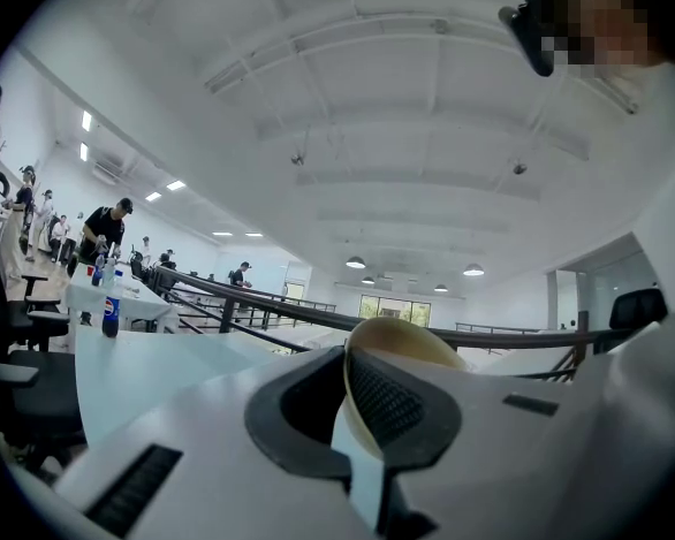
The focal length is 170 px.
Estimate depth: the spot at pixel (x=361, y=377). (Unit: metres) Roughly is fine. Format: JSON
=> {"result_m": 0.1}
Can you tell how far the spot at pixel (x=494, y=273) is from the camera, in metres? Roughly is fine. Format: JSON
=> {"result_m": 4.7}
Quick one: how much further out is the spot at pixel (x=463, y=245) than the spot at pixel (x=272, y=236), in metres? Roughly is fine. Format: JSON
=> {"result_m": 0.9}
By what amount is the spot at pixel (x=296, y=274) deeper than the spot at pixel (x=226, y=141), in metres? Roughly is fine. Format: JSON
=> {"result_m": 3.9}
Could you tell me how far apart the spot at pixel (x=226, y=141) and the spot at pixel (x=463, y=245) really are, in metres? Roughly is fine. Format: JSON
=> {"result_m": 6.5}
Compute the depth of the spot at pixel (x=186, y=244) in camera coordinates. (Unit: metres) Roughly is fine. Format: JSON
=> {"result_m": 5.2}
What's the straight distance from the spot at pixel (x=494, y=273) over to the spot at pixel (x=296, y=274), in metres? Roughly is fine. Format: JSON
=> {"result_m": 6.9}
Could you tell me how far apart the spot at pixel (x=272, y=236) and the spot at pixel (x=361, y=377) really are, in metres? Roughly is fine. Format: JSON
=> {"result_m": 4.1}
